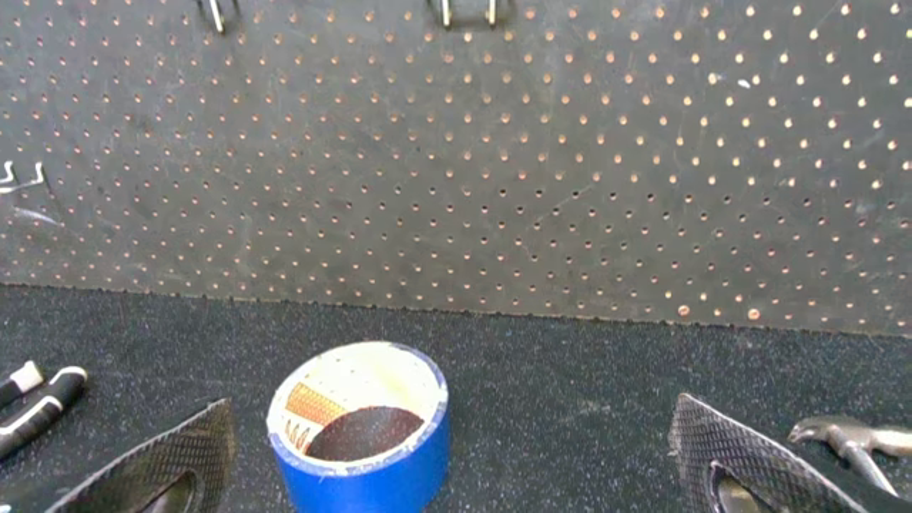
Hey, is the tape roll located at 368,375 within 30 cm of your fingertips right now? yes
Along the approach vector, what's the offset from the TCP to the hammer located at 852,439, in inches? about 4.3 in
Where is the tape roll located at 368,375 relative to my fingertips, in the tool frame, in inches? 2.1 in to the left, 4.7 in down, 5.5 in forward
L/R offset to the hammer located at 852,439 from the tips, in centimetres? 21.9 cm to the right
